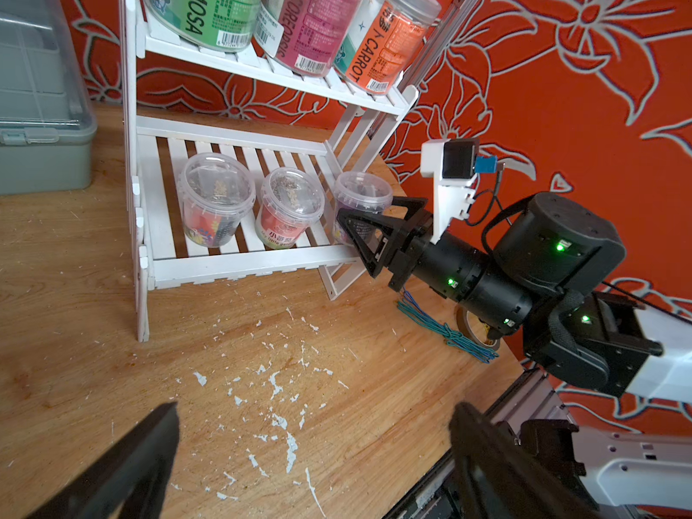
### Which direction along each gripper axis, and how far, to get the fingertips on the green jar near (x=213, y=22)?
7.1 centimeters left / 13.1 centimeters up / 19.5 centimeters forward

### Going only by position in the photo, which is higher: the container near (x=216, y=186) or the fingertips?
the container near (x=216, y=186)

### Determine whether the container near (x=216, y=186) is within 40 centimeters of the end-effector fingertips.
yes

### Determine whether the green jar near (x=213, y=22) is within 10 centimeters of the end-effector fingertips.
no

